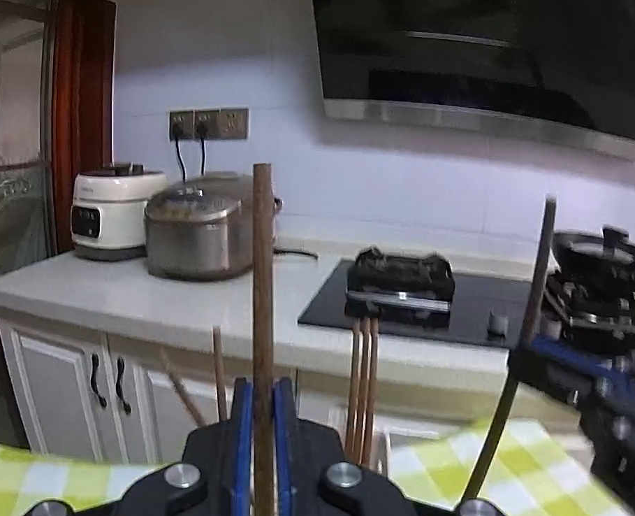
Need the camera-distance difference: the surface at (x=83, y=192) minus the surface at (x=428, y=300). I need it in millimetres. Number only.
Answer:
161
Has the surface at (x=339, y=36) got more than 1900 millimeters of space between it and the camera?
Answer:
No.
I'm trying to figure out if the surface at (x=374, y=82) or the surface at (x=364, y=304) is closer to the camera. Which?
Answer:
surface at (x=364, y=304)
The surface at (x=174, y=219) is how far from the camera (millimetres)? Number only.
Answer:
862
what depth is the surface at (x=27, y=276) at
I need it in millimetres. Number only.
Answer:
892
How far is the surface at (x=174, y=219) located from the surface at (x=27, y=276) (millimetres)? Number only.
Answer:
433
